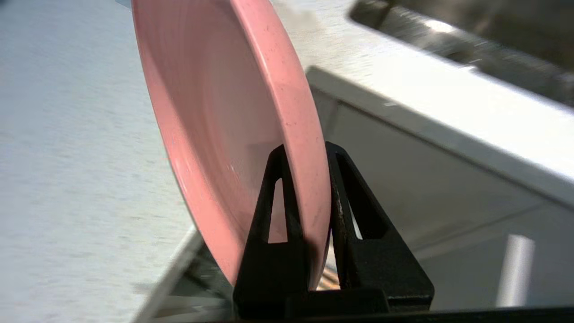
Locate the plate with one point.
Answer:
[233, 108]

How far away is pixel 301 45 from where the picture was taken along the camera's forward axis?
389mm
